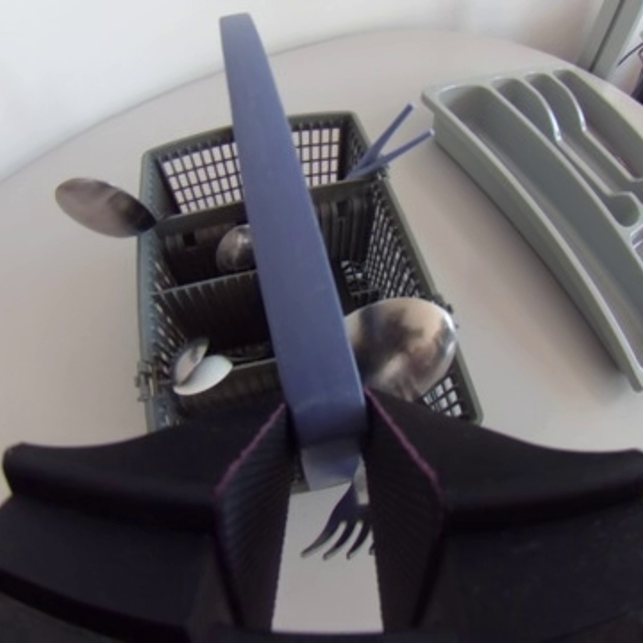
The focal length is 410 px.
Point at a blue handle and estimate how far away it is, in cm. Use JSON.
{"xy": [322, 392], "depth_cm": 8.5}
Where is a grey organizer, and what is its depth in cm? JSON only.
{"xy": [533, 133], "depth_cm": 35.8}
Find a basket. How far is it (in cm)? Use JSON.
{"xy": [179, 249], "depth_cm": 24.9}
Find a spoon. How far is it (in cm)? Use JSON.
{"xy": [234, 247], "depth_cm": 25.1}
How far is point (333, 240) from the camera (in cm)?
28.7
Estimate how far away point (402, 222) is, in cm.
22.7
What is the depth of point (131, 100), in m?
0.451
